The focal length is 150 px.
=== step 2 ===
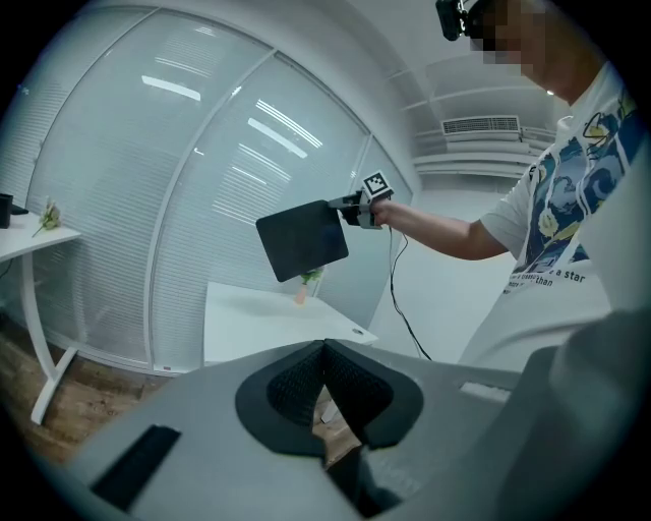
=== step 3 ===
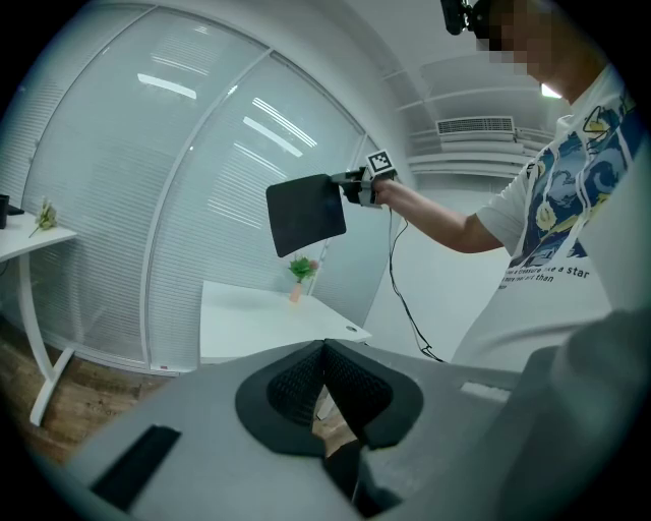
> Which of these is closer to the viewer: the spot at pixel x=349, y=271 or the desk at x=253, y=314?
The desk at x=253, y=314
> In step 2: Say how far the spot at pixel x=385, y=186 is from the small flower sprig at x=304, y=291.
78.9 centimeters
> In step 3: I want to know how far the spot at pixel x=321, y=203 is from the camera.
45.2 centimeters
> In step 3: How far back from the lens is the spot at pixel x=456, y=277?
159.3 centimeters
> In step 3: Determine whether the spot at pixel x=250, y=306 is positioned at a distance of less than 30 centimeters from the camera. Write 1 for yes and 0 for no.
0
